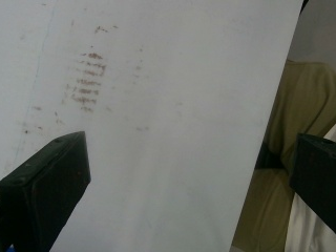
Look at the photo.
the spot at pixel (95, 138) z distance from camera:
11.2 inches
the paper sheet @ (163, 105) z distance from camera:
11.4 inches
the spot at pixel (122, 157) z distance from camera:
11.4 inches
